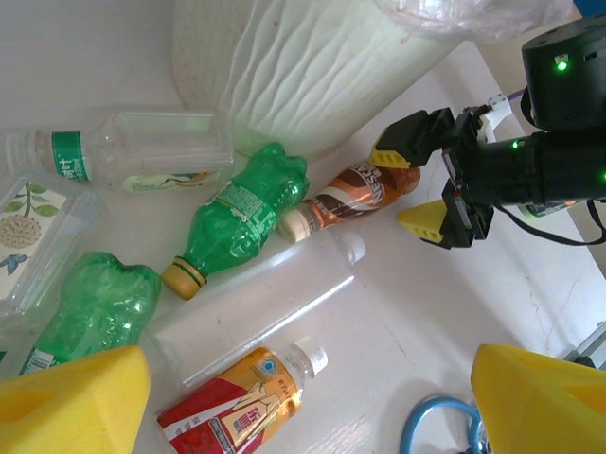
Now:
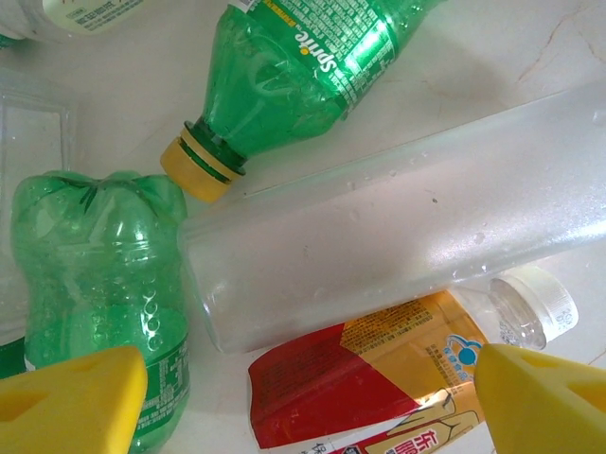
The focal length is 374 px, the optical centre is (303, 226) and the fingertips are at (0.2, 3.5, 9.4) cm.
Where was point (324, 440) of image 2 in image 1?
[197, 415]
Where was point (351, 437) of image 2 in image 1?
[212, 413]
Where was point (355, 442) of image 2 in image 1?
[215, 415]
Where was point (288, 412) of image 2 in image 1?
[179, 406]
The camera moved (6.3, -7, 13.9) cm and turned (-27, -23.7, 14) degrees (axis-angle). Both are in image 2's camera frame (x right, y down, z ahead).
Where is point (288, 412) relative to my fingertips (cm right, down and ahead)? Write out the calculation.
Same point in image 1: (179, 406)
Lens distortion: small
Without the rotation = (179, 406) rotated by (27, 23.7, -14) degrees = (364, 218)
Shift in y = 218 − 412 = -194 px
Pixels from centre = 218 − 226 = -8 px
Depth = (focal length × move down − pixels from centre × move ahead) / shift = (374 × (-7) − (-8) × 13.9) / (-194) = (-2618 − (-111.2)) / (-194) = -2506.8 / (-194) = 12.9 cm
Right of the camera = (x − centre x) × depth / focal length = (288 − 303) × 12.9 / 374 = -0.5 cm
Down from the camera = (y − centre y) × depth / focal length = (412 − 226) × 12.9 / 374 = 6.4 cm
Offset = (right, down, depth) − fingertips = (-0.5, 6.4, 12.9) − (0.2, 3.5, 9.4) = (-0.7, 2.9, 3.5) cm
Between the fingers? no
